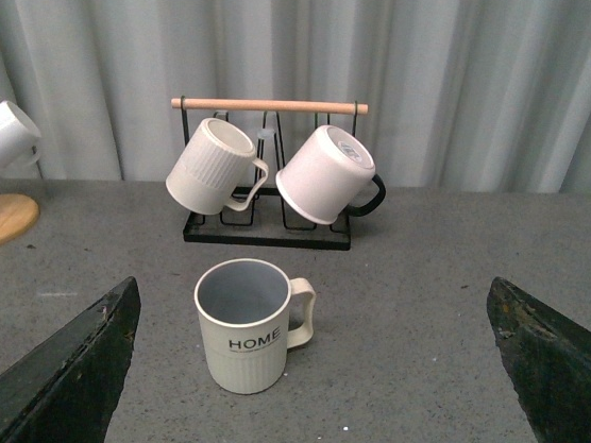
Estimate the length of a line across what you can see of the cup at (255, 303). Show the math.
Physical span ≈ 11.7 cm
Edges: (247, 258), (272, 384)
Span in the image = √((272 - 247)² + (384 - 258)²) = 128 px
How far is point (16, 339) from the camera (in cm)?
43.8
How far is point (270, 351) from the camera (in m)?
0.361
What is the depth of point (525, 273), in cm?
52.1
